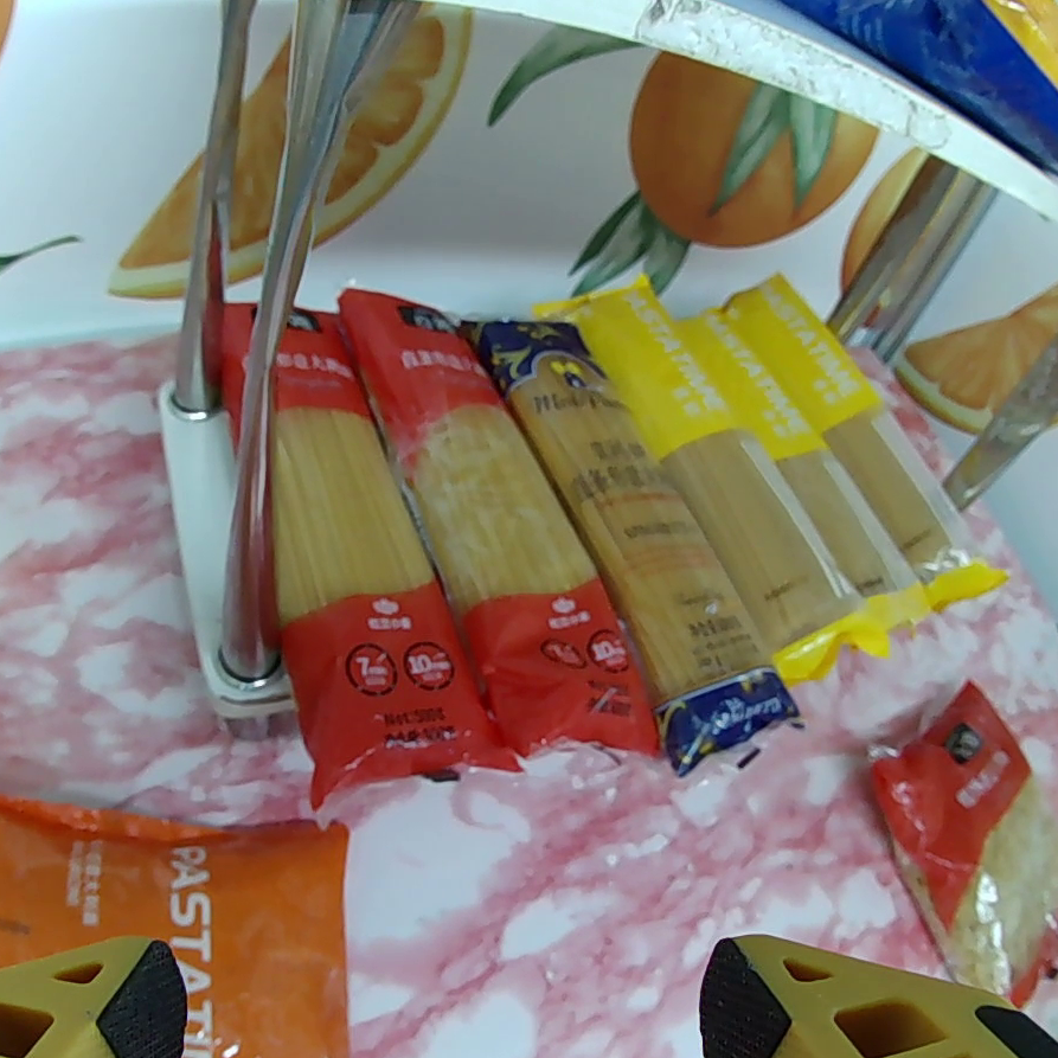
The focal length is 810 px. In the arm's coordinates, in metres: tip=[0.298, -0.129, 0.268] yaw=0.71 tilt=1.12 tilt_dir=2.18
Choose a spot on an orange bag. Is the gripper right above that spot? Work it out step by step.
Orange bag: pixel (177, 882)
Going straight down, the gripper lands at: (289, 1048)
Gap right in the image ≈ -0.048 m
Gap up in the image ≈ 0.065 m
Image right, in the arm's axes = (cos(yaw), sin(yaw)) = (cos(0.71), sin(0.71)) = (0.758, 0.652)
Image up, in the arm's axes = (-sin(yaw), cos(yaw)) = (-0.652, 0.758)
Move = gap right × image right + gap up × image up = -0.048 × (0.758, 0.652) + 0.065 × (-0.652, 0.758) = (-0.079, 0.018) m
New position = tip + move = (0.298, -0.129) + (-0.079, 0.018) = (0.219, -0.111) m
Distance to move = √((-0.079)² + 0.018²) = 0.081 m
Lined up (within 0.02 m)? 0.081 ≥ 0.02, so no
